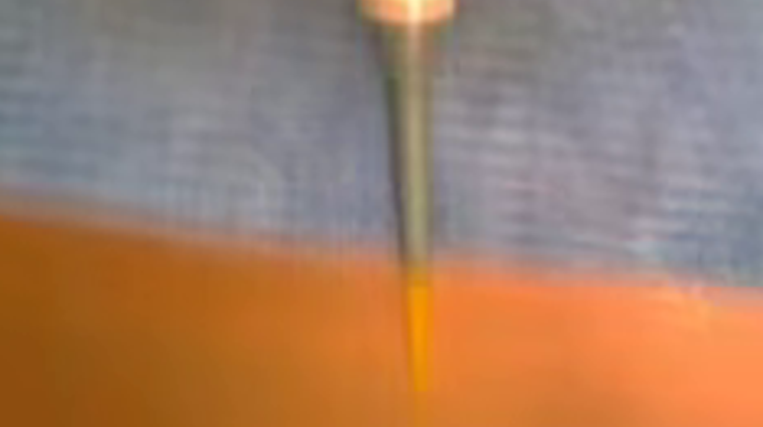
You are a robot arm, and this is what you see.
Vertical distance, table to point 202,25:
0.0 cm
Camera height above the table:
29.3 cm
